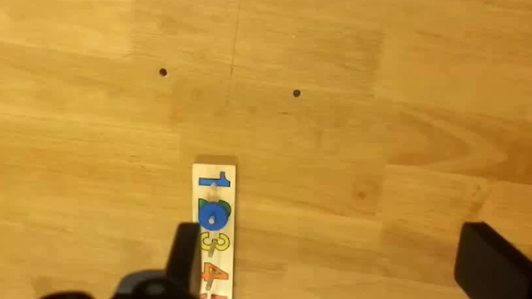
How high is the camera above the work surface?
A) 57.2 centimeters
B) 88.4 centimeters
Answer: A
